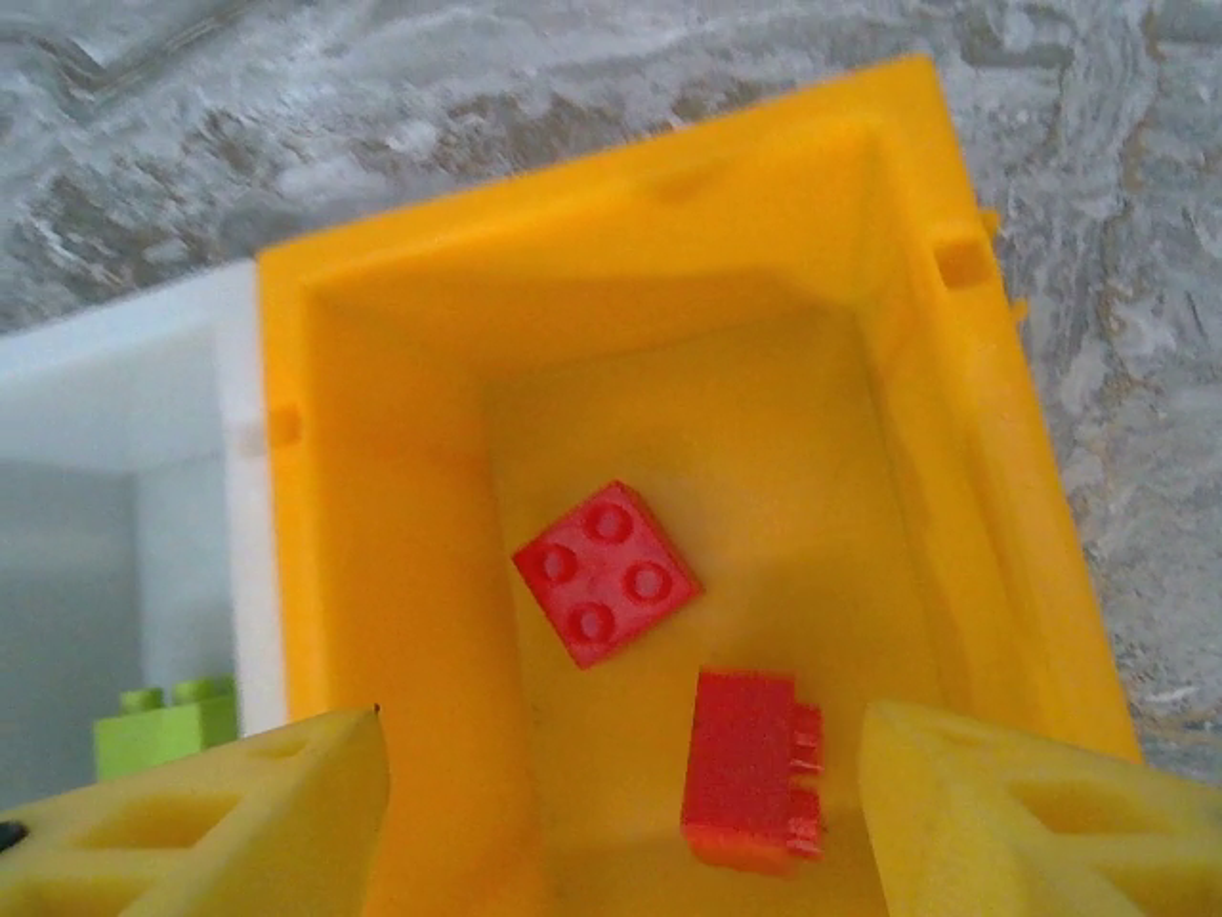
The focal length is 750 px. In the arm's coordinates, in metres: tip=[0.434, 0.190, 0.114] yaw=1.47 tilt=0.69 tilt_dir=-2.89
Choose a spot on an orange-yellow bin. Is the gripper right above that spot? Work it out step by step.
Orange-yellow bin: at (392, 575)
Spot straight below the gripper: (706, 688)
Offset right in the picture ≈ -0.053 m
Offset up in the picture ≈ 0.023 m
Picture right, in the arm's axes = (cos(yaw), sin(yaw)) = (cos(1.47), sin(1.47)) = (0.101, 0.995)
Picture up, in the arm's axes = (-sin(yaw), cos(yaw)) = (-0.995, 0.101)
Move = offset right * picture right + offset up * picture up = -0.053 * (0.101, 0.995) + 0.023 * (-0.995, 0.101) = (-0.028, -0.050) m
Goal = tip + move = (0.434, 0.190) + (-0.028, -0.050) = (0.406, 0.140) m
Length of the move = sqrt((-0.028)^2 + (-0.050)^2) = 0.057 m
Lined up (within 0.02 m)? 0.057 >= 0.02, so no
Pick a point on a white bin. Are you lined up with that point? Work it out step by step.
White bin: at (170, 388)
Spot straight below the gripper: (706, 688)
Offset right in the picture ≈ -0.111 m
Offset up in the picture ≈ 0.066 m
Picture right, in the arm's axes = (cos(yaw), sin(yaw)) = (cos(1.47), sin(1.47)) = (0.101, 0.995)
Picture up, in the arm's axes = (-sin(yaw), cos(yaw)) = (-0.995, 0.101)
Move = offset right * picture right + offset up * picture up = -0.111 * (0.101, 0.995) + 0.066 * (-0.995, 0.101) = (-0.077, -0.104) m
Goal = tip + move = (0.434, 0.190) + (-0.077, -0.104) = (0.357, 0.086) m
Length of the move = sqrt((-0.077)^2 + (-0.104)^2) = 0.129 m
Lined up (within 0.02 m)? 0.129 >= 0.02, so no
